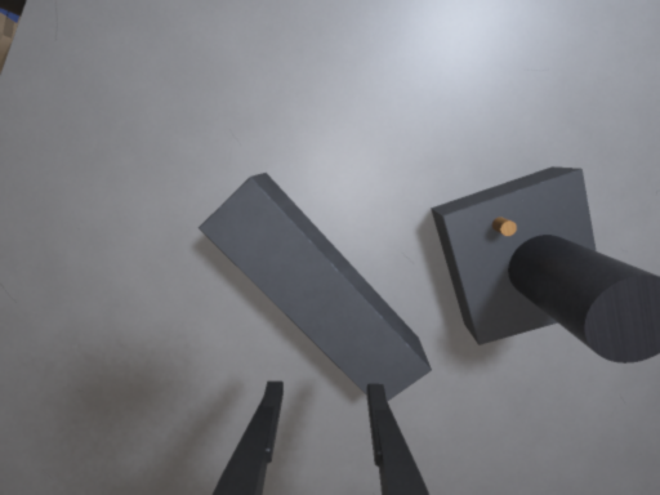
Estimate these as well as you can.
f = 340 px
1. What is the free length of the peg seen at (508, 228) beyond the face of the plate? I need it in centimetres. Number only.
1.1
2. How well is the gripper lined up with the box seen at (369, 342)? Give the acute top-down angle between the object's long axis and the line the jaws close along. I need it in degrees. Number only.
46
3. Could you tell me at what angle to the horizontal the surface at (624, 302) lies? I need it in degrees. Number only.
0
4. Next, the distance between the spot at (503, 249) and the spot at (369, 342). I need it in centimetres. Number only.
9.0
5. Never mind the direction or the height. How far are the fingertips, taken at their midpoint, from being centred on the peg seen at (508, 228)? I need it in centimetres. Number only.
11.0
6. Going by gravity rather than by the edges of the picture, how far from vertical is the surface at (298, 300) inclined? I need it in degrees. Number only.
90
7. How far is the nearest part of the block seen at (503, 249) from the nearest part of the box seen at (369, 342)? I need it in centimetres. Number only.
3.1
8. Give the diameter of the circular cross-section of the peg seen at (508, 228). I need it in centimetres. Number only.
0.8
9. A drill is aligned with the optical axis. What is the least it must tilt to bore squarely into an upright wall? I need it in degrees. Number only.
74
